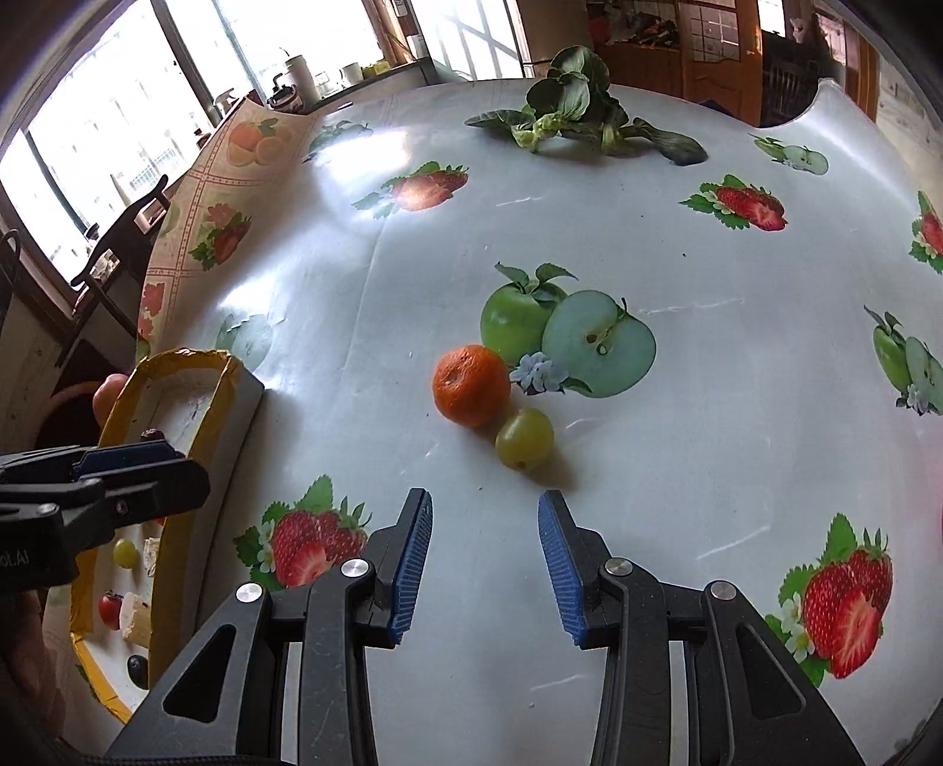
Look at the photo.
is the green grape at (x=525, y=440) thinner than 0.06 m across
yes
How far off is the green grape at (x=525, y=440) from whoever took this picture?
0.142 m
